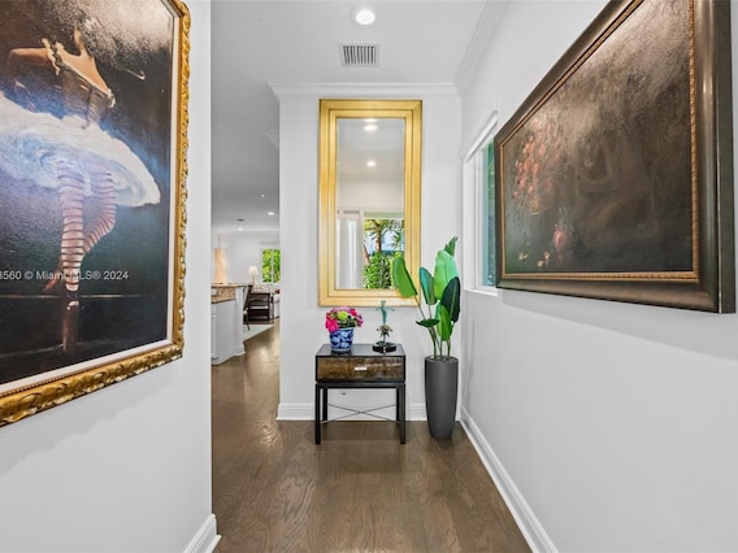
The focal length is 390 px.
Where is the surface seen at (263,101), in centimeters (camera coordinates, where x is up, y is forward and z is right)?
(156, 351, -94)

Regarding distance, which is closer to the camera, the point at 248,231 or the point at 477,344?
the point at 477,344

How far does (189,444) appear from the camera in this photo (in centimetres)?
151

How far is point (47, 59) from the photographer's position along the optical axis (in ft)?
2.73

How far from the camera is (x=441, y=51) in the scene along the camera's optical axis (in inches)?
106

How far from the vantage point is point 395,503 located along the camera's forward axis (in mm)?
2023

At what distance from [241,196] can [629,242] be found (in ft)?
26.5

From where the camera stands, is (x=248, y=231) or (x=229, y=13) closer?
(x=229, y=13)

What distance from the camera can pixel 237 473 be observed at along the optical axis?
7.77 ft

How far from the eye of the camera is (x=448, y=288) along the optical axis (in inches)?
105

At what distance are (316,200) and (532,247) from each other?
6.46 ft

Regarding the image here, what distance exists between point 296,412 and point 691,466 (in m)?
2.76

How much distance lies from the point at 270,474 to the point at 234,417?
1160mm

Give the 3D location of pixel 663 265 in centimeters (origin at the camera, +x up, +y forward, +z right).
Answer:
(3, 90, 69)

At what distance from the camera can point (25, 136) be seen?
30.7 inches

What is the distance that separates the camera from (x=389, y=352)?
285 centimetres

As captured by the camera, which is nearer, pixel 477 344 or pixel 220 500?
pixel 220 500

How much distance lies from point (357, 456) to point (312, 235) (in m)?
1.70

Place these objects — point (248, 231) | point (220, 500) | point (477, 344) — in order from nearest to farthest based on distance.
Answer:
point (220, 500)
point (477, 344)
point (248, 231)

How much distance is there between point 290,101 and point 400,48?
1.03 m

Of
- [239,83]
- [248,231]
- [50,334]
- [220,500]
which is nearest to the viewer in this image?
[50,334]

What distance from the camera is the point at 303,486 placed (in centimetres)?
220

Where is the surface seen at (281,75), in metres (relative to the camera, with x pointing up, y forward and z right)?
(1.55, 3.04, -0.67)
